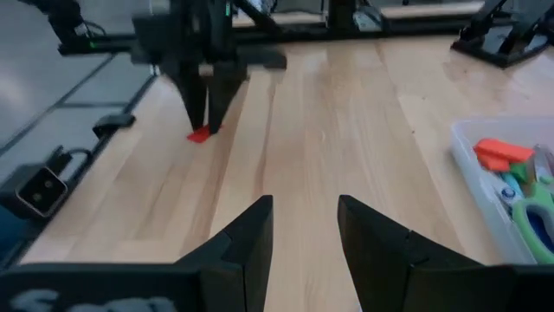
Question: am i left of the scissors at x=531, y=208
Answer yes or no.
Answer: Yes.

Question: Ignoring left-right and up-down, how far ahead of the fingers along the gripper's pointing direction is the scissors at x=531, y=208 (m)? Round it.
Answer: 0.11 meters.

Question: Work out whether, in its camera frame, the gripper shifts up or down to point straight at the scissors at x=531, y=208.
Answer: Down.

